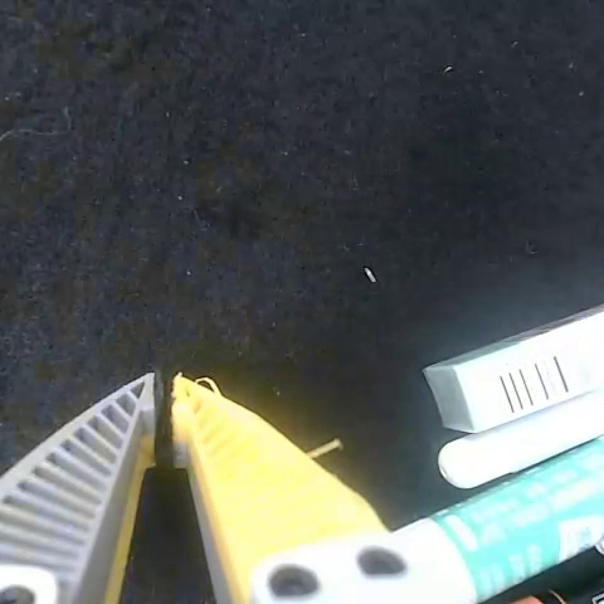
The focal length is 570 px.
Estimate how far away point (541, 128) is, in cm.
16.6
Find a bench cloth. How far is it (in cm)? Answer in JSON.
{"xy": [213, 165], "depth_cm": 15.8}
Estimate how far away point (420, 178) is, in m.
0.162
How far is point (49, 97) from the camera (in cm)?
15.7
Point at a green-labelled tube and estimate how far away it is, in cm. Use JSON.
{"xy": [545, 529], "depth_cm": 13.9}
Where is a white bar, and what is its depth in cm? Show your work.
Location: (540, 370)
Opposite edges: (530, 331), (554, 402)
Size in the image = √((554 - 530)² + (402 - 331)²) = 75 px
Actual size ≈ 1.9 cm
Depth = focal length × actual size / size in the image = 570 × 1.9 / 75 = 14.4 cm
